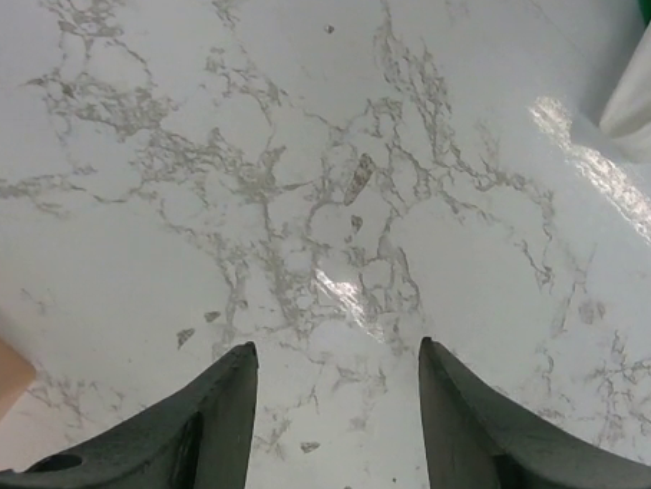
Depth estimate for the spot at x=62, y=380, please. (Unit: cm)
31.8 cm, roughly.
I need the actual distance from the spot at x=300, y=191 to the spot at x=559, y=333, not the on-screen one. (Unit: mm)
My estimate is 151 mm.
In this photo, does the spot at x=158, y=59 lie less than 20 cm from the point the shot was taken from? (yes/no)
No
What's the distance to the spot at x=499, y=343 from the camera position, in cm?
About 28.6 cm.
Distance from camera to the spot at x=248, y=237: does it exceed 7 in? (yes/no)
Yes
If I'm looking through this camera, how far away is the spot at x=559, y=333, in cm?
Somewhere near 28.2 cm.
